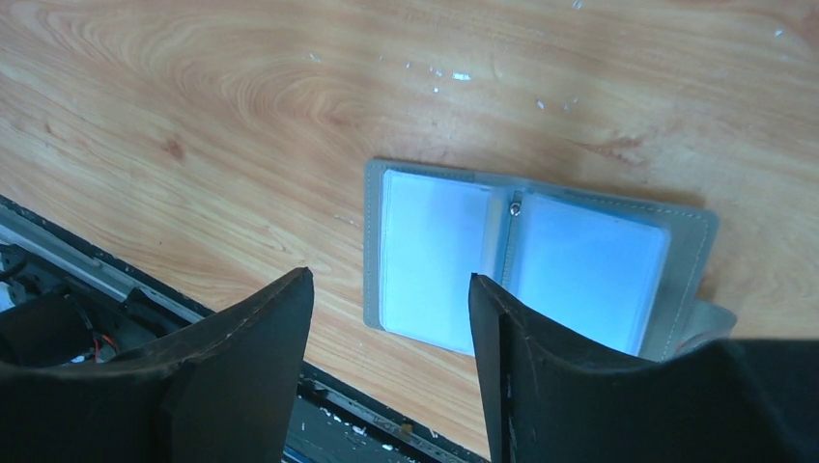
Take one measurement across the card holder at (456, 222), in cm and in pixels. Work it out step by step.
Real size ≈ 16.1 cm
Edge pixels: (365, 248), (694, 292)
Apparent size = √((694 - 365)² + (292 - 248)²) = 332 px
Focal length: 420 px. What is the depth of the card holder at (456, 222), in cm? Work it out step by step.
Depth = focal length · real size / apparent size = 420 · 16.1 / 332 = 20.4 cm
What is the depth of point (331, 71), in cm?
21.4
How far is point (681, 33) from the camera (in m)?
0.15
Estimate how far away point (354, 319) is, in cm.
26.3
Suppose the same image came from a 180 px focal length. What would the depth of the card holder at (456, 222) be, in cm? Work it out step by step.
Depth = focal length · real size / apparent size = 180 · 16.1 / 332 = 8.7 cm
